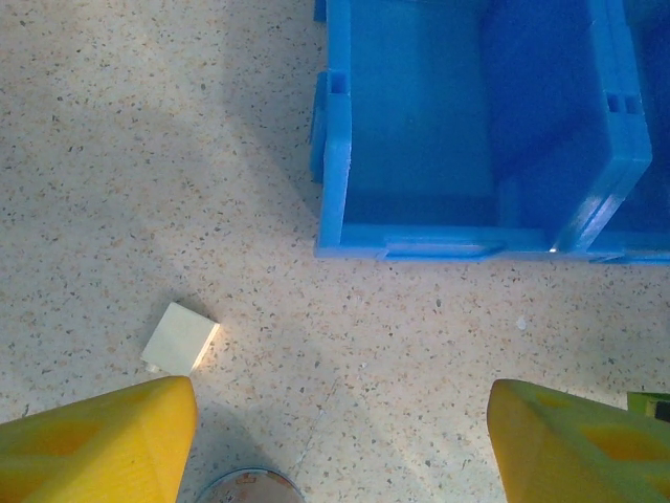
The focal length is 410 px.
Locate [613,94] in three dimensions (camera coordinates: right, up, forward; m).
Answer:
(0.144, 0.080, 0.208)

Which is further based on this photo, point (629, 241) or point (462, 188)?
point (462, 188)

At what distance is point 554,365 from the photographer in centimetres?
28.9

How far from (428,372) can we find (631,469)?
0.228 meters

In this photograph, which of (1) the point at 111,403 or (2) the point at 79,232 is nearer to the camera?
(1) the point at 111,403

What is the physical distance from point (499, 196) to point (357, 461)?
21.3cm

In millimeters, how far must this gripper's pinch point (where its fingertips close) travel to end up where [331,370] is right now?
182

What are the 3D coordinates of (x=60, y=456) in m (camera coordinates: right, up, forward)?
(-0.041, -0.031, 0.060)

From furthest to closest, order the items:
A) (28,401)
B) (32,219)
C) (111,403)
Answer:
1. (32,219)
2. (28,401)
3. (111,403)

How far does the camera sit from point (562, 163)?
237 millimetres

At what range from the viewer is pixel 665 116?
33.5 centimetres

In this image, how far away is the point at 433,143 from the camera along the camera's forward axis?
0.313 metres

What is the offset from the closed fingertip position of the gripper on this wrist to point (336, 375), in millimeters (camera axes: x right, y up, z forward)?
(0, -48, 176)

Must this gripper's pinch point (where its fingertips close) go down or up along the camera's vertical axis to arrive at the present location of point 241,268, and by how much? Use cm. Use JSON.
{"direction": "up", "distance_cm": 2.2}

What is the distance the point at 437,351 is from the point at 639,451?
220 millimetres

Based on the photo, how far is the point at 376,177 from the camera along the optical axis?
0.301 m

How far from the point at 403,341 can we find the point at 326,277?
6.9cm

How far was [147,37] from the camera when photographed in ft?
0.995

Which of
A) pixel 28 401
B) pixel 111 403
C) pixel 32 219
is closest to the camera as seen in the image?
pixel 111 403

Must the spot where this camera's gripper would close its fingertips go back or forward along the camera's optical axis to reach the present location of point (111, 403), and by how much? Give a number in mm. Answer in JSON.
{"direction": "back", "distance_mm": 18}

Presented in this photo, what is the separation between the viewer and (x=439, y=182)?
0.306 meters

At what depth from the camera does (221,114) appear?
0.297 m

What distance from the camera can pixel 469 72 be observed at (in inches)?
12.96

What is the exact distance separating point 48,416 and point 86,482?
0.021 m

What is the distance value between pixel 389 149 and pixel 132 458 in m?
0.275

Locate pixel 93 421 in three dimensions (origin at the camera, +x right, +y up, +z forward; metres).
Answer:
(-0.042, -0.030, 0.070)

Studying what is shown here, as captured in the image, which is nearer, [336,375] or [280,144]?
[336,375]
